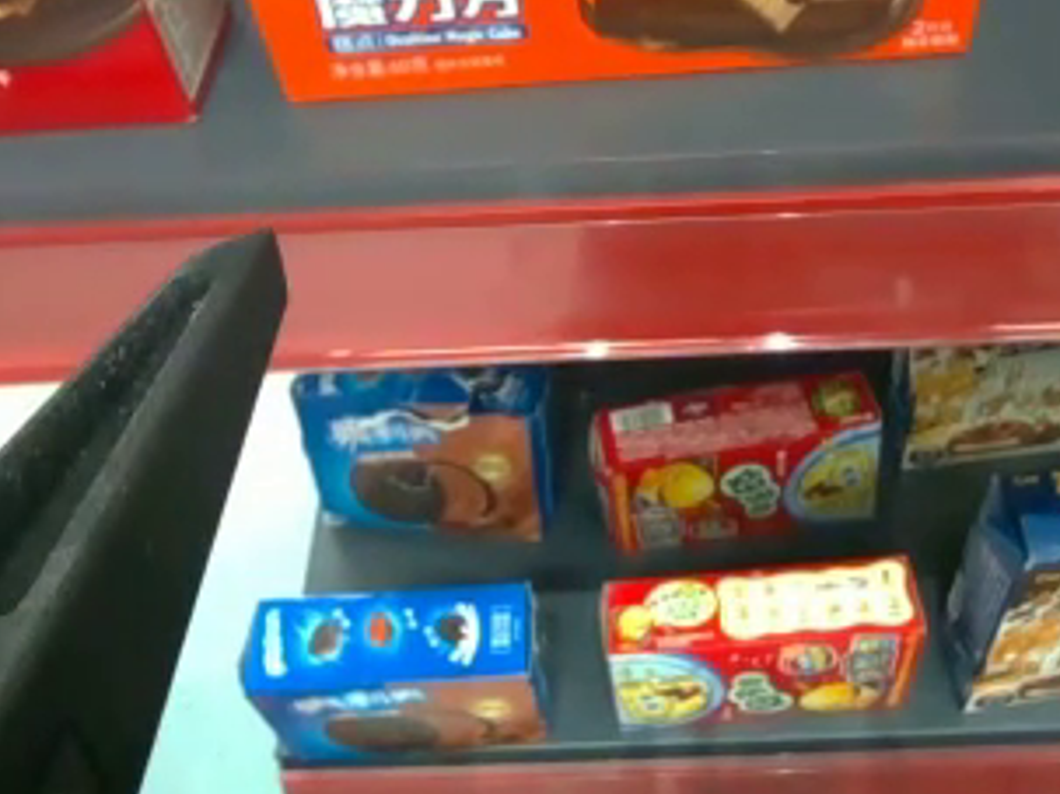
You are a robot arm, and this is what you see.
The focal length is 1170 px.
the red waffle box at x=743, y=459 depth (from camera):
579 mm.
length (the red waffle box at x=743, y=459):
140 mm.
